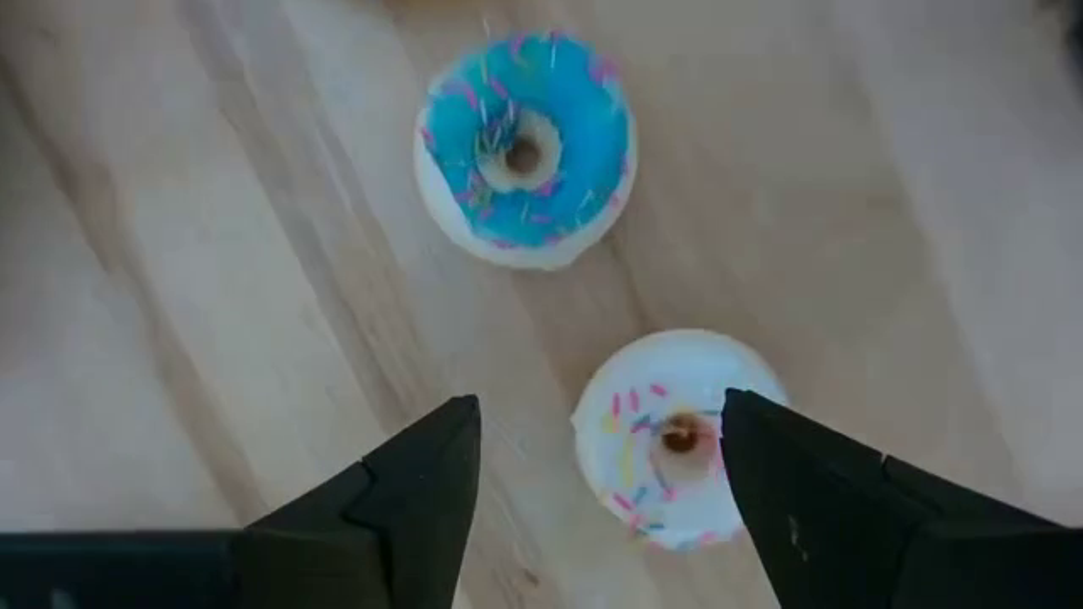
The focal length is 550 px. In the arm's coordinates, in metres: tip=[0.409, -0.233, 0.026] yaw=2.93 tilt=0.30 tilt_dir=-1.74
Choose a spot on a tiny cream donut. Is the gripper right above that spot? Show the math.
Tiny cream donut: pixel (652, 403)
Going straight down, the gripper lands at: (589, 384)
Offset right in the picture ~ 0.014 m
Offset up in the picture ~ -0.004 m
Picture right, in the arm's axes = (cos(yaw), sin(yaw)) = (cos(2.93), sin(2.93)) = (-0.978, 0.210)
Picture up, in the arm's axes = (-sin(yaw), cos(yaw)) = (-0.210, -0.978)
Move = offset right * picture right + offset up * picture up = 0.014 * (-0.978, 0.210) + (-0.004) * (-0.210, -0.978) = (-0.013, 0.007) m
New position = tip + move = (0.409, -0.233) + (-0.013, 0.007) = (0.396, -0.226) m
Length of the move = sqrt((-0.013)**2 + 0.007**2) = 0.015 m
Lined up (within 0.02 m)? 0.015 < 0.02, so yes
